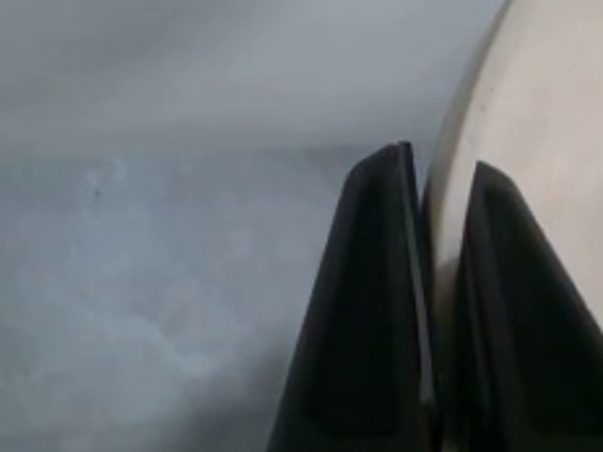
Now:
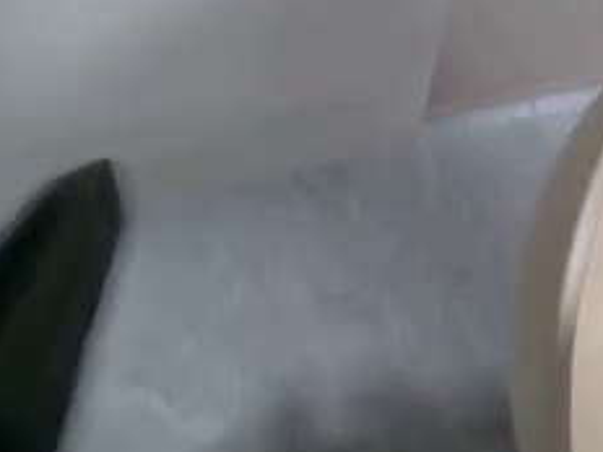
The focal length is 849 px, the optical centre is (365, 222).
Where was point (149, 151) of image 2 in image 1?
[233, 109]
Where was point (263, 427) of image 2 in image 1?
[250, 370]
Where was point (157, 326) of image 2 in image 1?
[165, 265]
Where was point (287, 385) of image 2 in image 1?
[276, 335]
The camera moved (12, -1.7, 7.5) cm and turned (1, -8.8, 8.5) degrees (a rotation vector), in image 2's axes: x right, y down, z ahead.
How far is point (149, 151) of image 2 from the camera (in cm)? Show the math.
Same point in image 1: (233, 109)
Lens distortion: small
With the camera's turn undone = (233, 109) rotated by (-1, 8.8, -8.5) degrees = (350, 136)
Disparity in x = 350 − 149 = 201 px
Pixels from centre = 350 − 365 = -15 px
Depth = (focal length × move right − pixels from centre × move ahead) / disparity = (849 × 12 − (-15) × 7.5) / 201 = (10188 − (-112.5)) / 201 = 10300.5 / 201 = 51.2 cm
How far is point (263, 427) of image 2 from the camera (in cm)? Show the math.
Same point in image 1: (250, 370)
Lens distortion: small
With the camera's turn undone = (250, 370) rotated by (-1, 8.8, -8.5) degrees = (405, 390)
Disparity in x = 405 − 263 = 142 px
Pixels from centre = 405 − 365 = 40 px
Depth = (focal length × move right − pixels from centre × move ahead) / disparity = (849 × 12 − 40 × 7.5) / 142 = (10188 − 300) / 142 = 9888 / 142 = 69.6 cm
